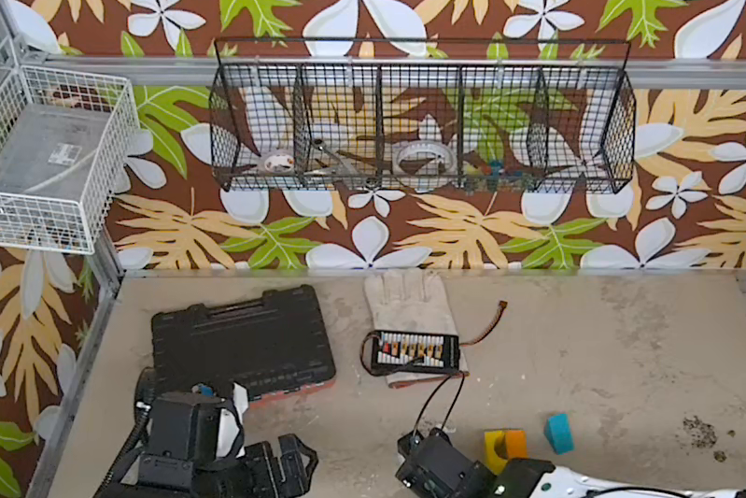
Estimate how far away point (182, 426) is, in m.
0.608
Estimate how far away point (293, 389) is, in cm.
103.5
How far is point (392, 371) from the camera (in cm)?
106.1
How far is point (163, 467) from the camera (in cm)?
60.9
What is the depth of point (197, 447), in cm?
62.9
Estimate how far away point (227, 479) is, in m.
0.682
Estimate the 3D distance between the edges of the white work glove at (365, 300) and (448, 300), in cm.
14.3
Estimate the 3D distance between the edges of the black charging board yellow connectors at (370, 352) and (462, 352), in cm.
14.7
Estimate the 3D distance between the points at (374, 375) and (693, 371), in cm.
51.0
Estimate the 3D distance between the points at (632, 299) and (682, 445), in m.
0.291
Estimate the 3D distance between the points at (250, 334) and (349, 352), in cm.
16.0
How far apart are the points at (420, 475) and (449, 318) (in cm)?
51.1
